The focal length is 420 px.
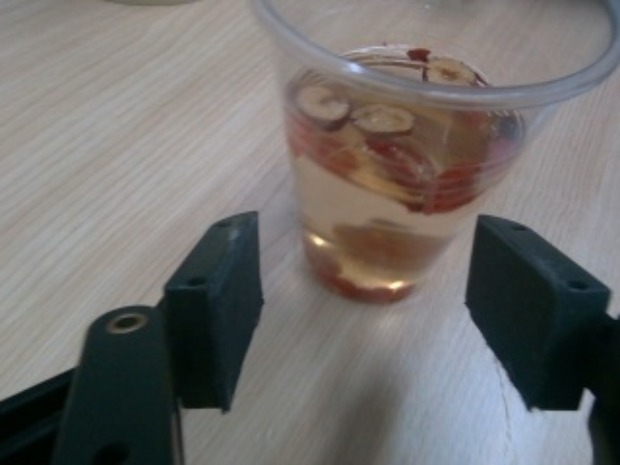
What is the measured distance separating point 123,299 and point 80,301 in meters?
0.014

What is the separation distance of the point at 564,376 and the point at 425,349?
0.066m

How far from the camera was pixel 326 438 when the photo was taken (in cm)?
12.1

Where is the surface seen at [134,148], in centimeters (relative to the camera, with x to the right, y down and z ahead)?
(-7.4, -3.6, 18.2)

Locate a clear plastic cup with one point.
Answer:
(421, 165)

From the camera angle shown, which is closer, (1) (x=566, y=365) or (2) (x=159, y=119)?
(1) (x=566, y=365)

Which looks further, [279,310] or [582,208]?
[582,208]

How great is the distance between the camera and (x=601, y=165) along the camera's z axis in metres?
0.184

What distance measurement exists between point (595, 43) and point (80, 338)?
29.9 cm

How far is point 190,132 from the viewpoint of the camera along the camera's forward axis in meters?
0.188

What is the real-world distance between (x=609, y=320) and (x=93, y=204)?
16.7 centimetres

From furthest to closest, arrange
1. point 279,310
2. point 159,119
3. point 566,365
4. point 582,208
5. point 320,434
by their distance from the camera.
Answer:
point 159,119
point 582,208
point 279,310
point 320,434
point 566,365

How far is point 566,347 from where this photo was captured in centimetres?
7.1

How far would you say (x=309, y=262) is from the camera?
5.98 inches

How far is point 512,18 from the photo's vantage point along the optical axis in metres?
0.250

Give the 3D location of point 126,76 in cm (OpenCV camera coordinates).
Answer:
(-8.9, -7.6, 20.8)

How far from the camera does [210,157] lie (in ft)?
0.589

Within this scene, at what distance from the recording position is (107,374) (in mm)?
58
